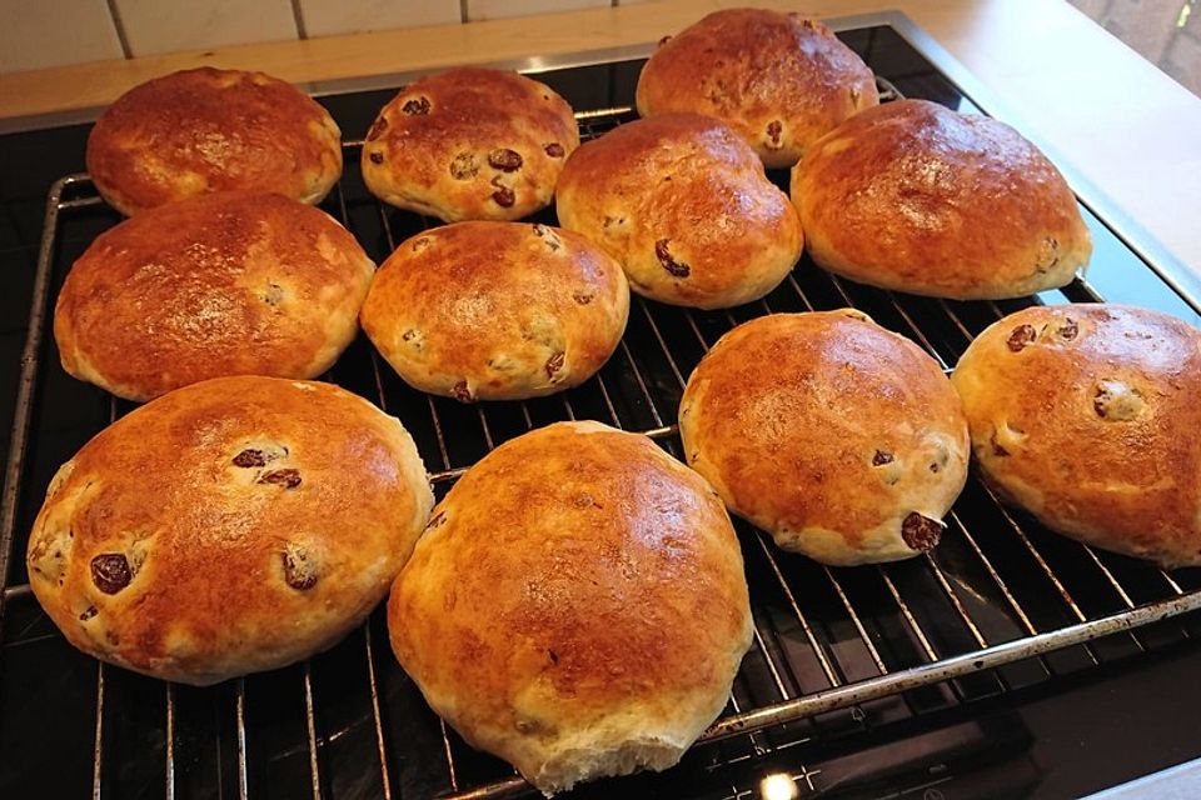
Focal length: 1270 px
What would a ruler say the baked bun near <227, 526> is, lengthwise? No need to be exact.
Roughly 110 mm at its longest.
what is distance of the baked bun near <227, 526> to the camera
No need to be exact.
339 mm.
